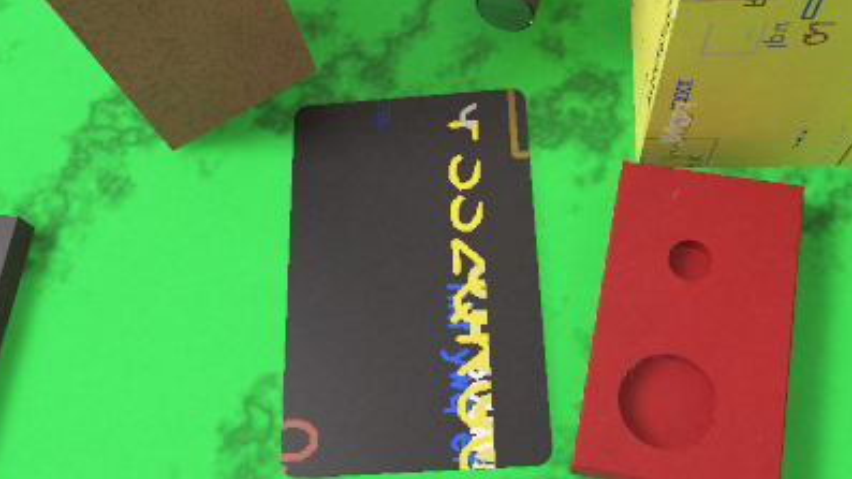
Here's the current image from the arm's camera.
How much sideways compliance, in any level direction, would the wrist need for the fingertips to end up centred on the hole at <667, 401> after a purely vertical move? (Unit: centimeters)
~4.2 cm
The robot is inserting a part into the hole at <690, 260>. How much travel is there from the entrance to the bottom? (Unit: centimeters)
~0.3 cm
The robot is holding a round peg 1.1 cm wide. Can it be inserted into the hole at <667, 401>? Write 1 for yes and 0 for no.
1
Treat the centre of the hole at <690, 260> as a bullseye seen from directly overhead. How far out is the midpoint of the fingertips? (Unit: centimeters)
~7.0 cm
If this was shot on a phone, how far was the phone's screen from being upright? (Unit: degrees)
~64°
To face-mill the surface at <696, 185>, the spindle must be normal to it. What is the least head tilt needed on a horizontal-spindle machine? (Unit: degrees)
~90°
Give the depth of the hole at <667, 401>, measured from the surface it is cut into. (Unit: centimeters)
~0.3 cm
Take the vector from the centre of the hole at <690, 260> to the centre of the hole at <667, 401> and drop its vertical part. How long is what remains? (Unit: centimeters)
~2.9 cm
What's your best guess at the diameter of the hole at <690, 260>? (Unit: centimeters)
~0.9 cm
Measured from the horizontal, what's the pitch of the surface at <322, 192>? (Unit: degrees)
~0°
